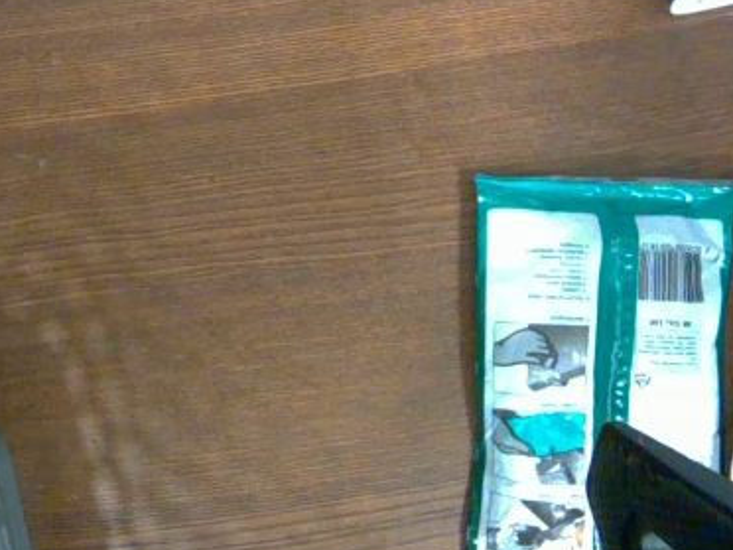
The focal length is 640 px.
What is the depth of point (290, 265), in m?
0.376
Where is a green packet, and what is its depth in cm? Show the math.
Location: (601, 253)
Edge pixels: (477, 383), (717, 390)
Span in pixels = √((717 - 477)² + (390 - 383)²) = 240 px
Real span ≈ 12.8 cm
Depth = focal length × real span / span in pixels = 640 × 12.8 / 240 = 34.1 cm
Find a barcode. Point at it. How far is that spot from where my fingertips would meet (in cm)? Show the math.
Where the fingertips would meet: at (271, 464), depth ≈ 9.5 cm
Barcode: at (666, 259), depth ≈ 34.4 cm
Forward = object depth - fingertip depth = 34.4 - 9.5 = 24.9 cm
Right of the fingertips ≈ 21.2 cm
Down from the fingertips ≈ -2.2 cm
Distance = √(forward² + right² + down²) = √(24.9² + 21.2² + (-2.2)²) = 32.8 cm
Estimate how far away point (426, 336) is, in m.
0.369
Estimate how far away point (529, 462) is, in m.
0.343
